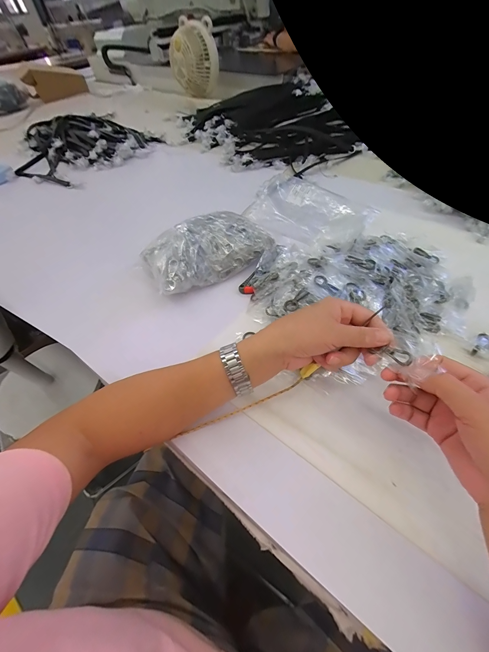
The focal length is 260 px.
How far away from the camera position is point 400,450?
0.309m

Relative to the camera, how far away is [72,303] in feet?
4.415

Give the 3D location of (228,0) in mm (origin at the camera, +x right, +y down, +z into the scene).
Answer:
(-84, -1686, 1360)

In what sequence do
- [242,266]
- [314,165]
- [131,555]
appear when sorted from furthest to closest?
[314,165] → [242,266] → [131,555]

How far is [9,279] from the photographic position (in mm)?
1095

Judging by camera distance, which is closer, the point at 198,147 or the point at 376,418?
the point at 376,418

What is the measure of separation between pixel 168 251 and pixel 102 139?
821 millimetres

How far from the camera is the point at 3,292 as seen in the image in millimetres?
1102

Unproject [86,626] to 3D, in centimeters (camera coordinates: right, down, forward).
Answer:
(-12.0, 22.8, 19.9)

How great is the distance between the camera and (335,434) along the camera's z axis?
32.7cm

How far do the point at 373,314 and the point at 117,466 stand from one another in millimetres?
766

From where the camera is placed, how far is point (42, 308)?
1.291m

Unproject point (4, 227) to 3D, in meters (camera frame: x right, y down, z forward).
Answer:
(-0.869, -0.357, 0.951)

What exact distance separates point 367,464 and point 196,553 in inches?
12.76

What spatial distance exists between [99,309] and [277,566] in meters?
1.419

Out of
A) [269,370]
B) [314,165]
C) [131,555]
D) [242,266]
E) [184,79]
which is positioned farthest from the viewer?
[184,79]

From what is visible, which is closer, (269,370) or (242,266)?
(269,370)

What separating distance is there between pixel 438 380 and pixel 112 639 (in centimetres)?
34.8

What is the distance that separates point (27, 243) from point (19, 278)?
0.178 metres

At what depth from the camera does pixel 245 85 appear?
1.216 m

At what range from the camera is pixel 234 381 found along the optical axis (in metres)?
0.304

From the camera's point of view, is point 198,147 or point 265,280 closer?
point 265,280

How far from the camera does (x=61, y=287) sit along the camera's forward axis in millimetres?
1276
